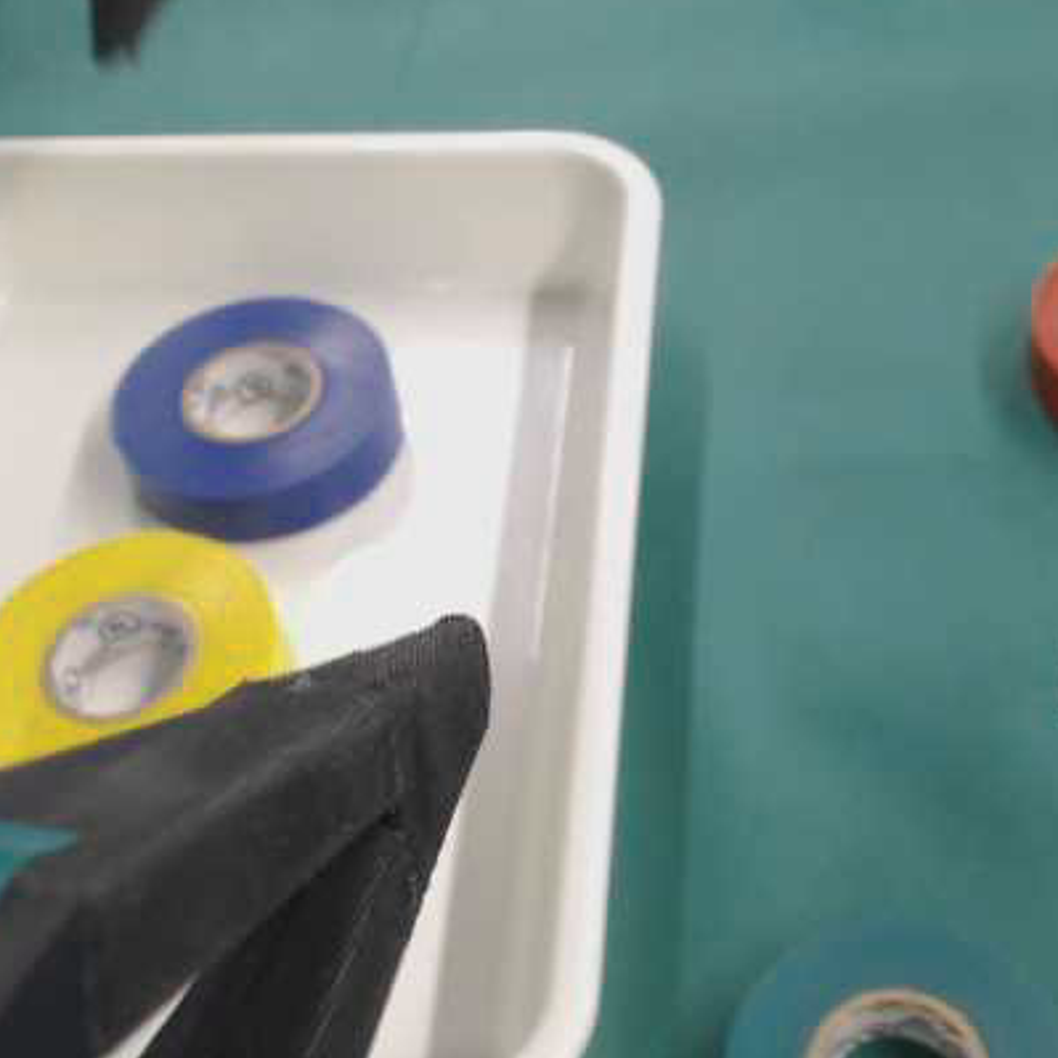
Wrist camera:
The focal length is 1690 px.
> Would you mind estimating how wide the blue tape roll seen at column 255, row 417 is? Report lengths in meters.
0.073 meters
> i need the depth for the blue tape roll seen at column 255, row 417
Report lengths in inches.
18.4 inches
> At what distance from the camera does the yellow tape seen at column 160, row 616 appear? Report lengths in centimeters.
41.9 centimeters
